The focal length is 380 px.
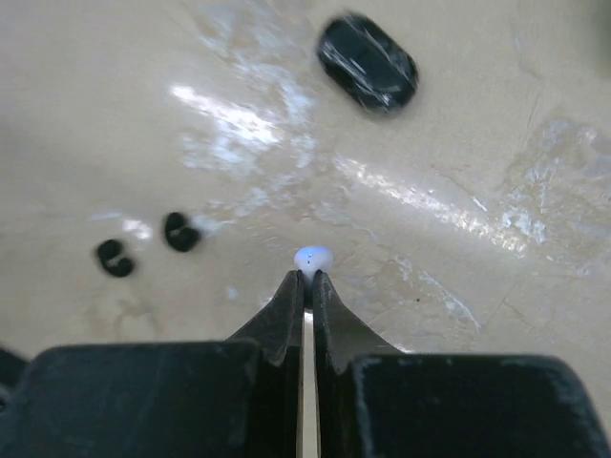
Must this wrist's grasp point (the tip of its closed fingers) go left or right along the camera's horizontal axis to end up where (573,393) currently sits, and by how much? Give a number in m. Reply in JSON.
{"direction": "right", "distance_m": 0.023}

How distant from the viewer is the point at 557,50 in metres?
0.22

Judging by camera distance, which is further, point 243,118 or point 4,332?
point 4,332

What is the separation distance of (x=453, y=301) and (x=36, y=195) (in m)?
0.29

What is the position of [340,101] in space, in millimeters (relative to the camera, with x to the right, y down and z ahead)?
(17, -84, 237)

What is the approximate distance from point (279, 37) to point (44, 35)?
0.16 meters

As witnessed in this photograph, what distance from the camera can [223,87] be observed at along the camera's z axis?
9.60 inches

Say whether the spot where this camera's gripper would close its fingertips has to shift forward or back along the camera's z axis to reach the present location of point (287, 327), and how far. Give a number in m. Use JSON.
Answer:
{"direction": "back", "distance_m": 0.061}

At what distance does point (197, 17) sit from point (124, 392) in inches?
10.67

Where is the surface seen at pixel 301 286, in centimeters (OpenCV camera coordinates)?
(-0.4, 1.7, 12.4)

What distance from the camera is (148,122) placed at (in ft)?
0.82

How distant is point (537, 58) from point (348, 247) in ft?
0.53

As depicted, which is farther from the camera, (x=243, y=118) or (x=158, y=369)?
(x=243, y=118)

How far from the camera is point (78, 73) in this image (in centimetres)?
25.4

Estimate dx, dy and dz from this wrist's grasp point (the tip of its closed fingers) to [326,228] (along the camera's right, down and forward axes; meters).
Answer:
(0.010, -0.022, 0.090)

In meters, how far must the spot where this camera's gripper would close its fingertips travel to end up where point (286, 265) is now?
0.10

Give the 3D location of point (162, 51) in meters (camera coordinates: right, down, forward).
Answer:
(-0.100, -0.122, 0.247)

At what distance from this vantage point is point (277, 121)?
24.1cm

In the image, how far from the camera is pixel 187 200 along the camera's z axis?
0.815 ft

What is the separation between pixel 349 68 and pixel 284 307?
0.16m

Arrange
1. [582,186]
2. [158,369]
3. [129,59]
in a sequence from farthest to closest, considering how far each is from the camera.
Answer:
[129,59] > [582,186] > [158,369]

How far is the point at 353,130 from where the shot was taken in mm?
236

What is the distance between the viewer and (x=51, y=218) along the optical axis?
0.847 ft

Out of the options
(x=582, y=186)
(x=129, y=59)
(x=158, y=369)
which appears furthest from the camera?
(x=129, y=59)

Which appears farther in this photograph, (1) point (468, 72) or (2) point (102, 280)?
(2) point (102, 280)

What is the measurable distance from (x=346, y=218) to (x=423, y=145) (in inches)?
2.60

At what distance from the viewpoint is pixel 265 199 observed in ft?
0.80
